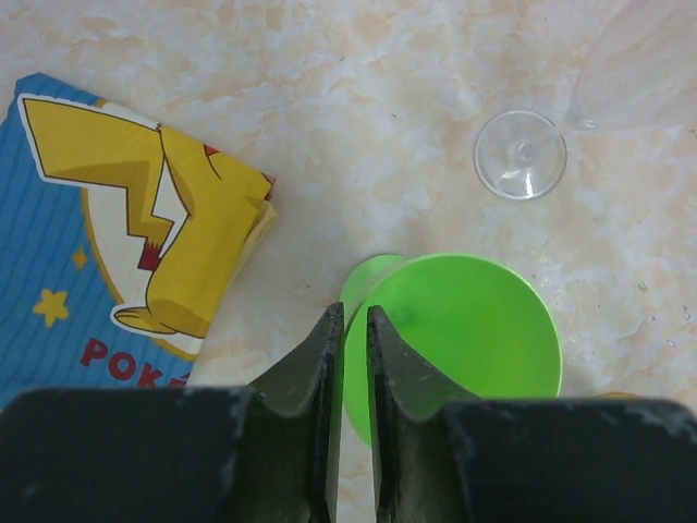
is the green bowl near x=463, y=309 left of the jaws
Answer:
no
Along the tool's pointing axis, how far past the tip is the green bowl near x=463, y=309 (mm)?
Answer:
21mm
